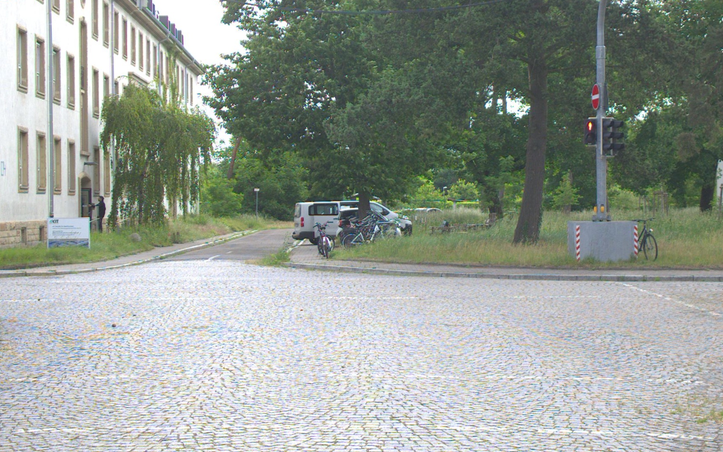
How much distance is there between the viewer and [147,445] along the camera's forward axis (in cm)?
906

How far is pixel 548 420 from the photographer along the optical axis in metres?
10.3

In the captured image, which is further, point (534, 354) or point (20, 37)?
point (20, 37)

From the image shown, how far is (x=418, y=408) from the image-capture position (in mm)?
10688

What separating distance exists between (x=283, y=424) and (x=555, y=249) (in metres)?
30.8

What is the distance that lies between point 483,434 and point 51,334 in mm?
8850

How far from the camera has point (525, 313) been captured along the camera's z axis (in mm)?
20296

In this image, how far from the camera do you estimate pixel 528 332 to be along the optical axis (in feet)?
56.8

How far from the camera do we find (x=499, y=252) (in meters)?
35.4

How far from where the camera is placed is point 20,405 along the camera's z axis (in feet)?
36.3

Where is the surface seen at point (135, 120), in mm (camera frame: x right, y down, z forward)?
(-9830, -4570, 62636)

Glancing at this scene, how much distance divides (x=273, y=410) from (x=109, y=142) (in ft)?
182

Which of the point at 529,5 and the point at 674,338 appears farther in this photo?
the point at 529,5

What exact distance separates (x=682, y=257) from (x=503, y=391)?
22366 mm

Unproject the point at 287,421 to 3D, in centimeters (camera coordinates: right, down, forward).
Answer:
(-51, 135, 1000)

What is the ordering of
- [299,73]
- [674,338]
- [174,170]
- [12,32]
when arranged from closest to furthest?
[674,338] → [12,32] → [299,73] → [174,170]

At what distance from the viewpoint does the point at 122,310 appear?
20908mm

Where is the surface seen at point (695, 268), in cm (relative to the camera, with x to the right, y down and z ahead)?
(740, 92, 3197)

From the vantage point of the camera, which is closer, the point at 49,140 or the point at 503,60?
the point at 503,60

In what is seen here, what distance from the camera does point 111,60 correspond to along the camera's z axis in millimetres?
65130

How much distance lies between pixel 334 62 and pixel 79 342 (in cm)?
3575

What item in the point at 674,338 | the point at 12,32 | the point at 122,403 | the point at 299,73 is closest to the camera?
the point at 122,403

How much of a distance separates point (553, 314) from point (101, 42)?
4571 centimetres
